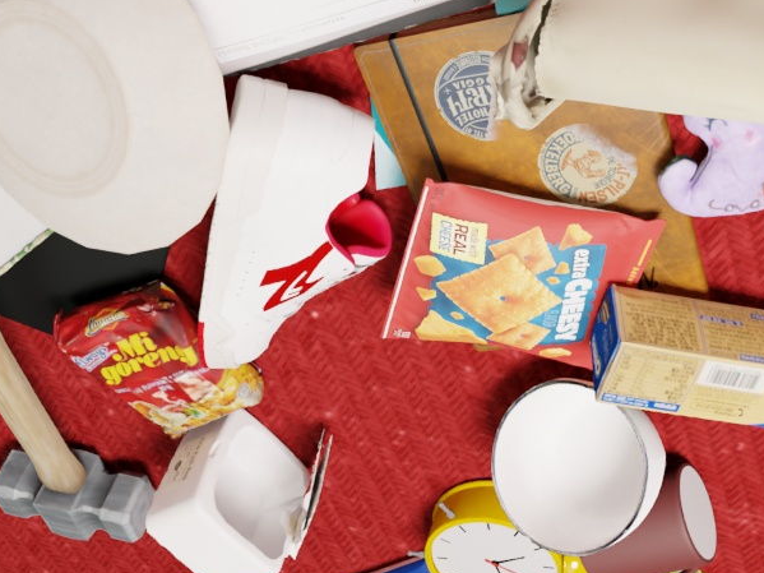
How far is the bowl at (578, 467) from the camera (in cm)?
78.6
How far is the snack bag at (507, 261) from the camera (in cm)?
71.3
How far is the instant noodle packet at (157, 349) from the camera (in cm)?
81.9
